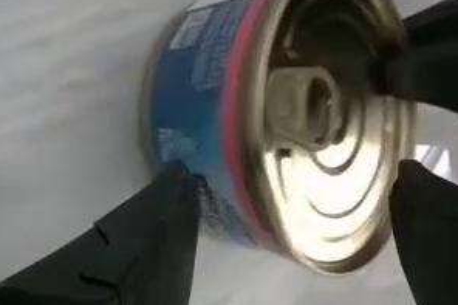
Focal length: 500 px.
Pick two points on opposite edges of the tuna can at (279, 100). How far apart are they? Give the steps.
Actual size ≈ 8.5 cm
Opposite edges: (148, 65), (410, 135)
Size in the image = √((410 − 148)² + (135 − 65)²) = 271 px
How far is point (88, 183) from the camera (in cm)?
12.5
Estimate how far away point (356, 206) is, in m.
0.14
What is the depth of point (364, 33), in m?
0.15
